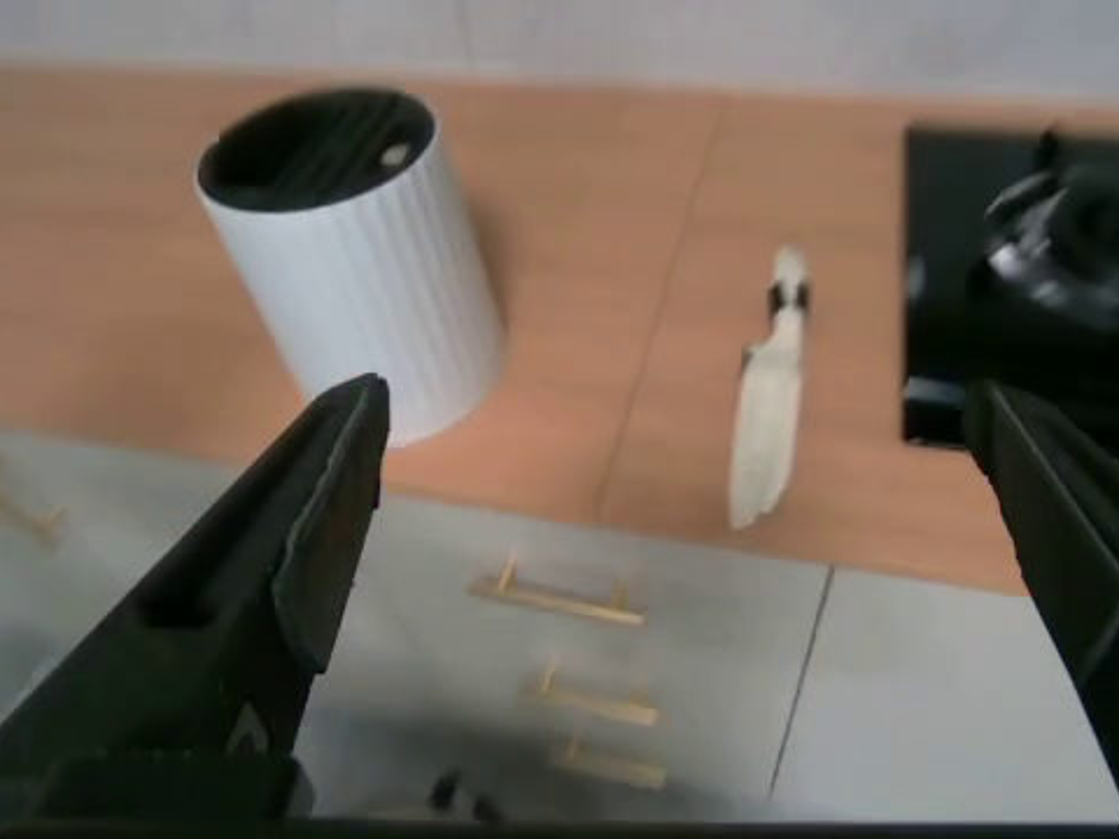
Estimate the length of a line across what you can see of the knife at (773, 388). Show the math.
Physical span ≈ 4.4 cm
Edges: (740, 385), (800, 392)
Span in the image = √((800 − 740)² + (392 − 385)²) = 60 px
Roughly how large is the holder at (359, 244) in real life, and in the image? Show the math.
Physical span ≈ 24.1 cm
Edges: (287, 98), (450, 425)
Span in the image = √((450 − 287)² + (425 − 98)²) = 365 px
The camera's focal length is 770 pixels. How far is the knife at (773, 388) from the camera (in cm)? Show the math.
Distance = focal length × physical span ÷ span in the image = 770 × 4.4 ÷ 60 = 56.5 cm
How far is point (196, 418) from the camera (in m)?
0.594
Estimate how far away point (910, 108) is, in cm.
83.0
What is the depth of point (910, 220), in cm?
70.1
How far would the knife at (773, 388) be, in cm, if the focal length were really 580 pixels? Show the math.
Distance = focal length × physical span ÷ span in the image = 580 × 4.4 ÷ 60 = 42.5 cm
